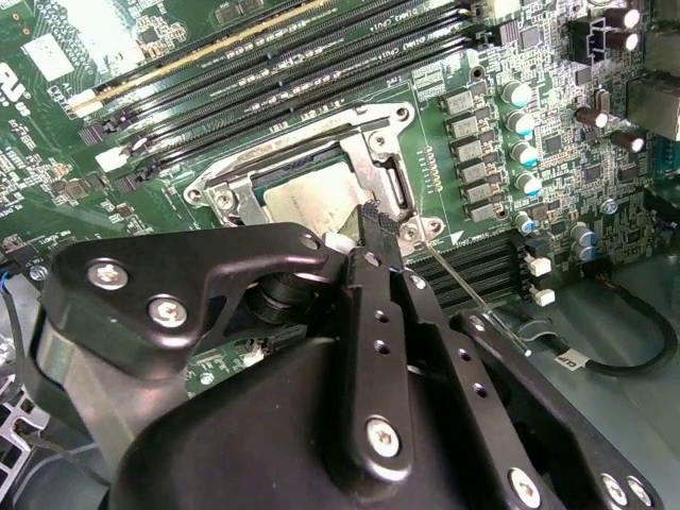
Prompt: Which of these two is further from the camera: the cpu cover seen at (374,143), the thin metal locking lever seen at (468,290)?
Response: the thin metal locking lever

Prompt: How much more distant from the viewpoint is pixel (356,129) than pixel (103,310)? A rough figure will do. Spell it out.
Response: one hundred two millimetres

Prompt: Let me know the depth of pixel (147,215). A rough figure will do. Spell it out.
Response: one hundred eighty-six millimetres

Prompt: Given pixel (67,357) and pixel (126,43), return the one closer to the camera.
Response: pixel (67,357)

